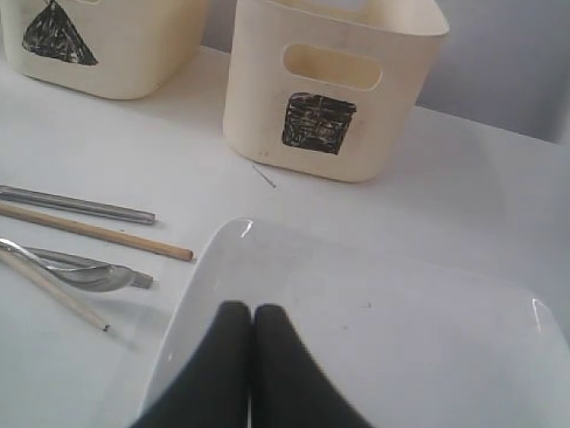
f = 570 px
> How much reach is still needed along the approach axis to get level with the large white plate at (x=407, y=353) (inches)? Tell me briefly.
7.9 inches.
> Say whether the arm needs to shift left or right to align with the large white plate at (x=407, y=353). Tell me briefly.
The large white plate at (x=407, y=353)? right.
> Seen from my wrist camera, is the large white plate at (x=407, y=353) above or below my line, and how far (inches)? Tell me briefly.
Nudge it 6.0 inches down.
